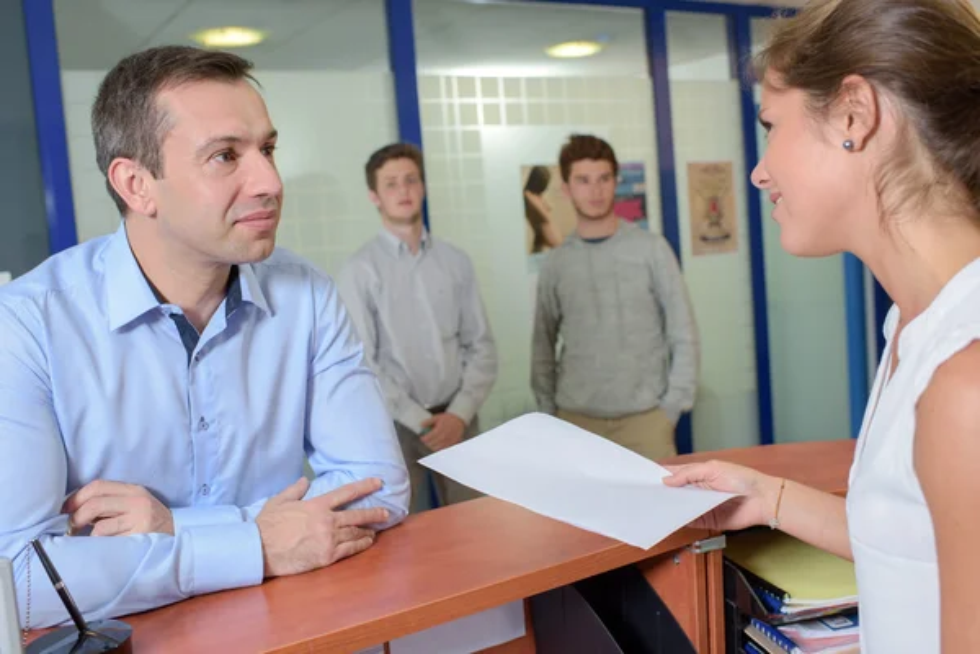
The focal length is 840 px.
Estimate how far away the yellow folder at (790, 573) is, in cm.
134.7
